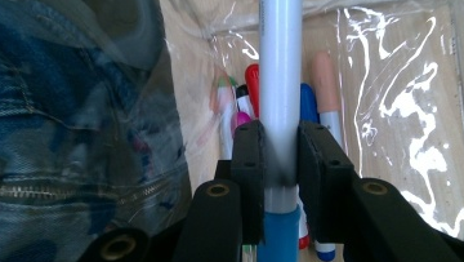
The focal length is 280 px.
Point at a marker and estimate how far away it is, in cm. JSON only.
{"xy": [284, 111], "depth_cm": 10.3}
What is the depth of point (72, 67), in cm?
24.1
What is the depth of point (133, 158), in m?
0.26
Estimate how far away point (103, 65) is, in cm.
28.0
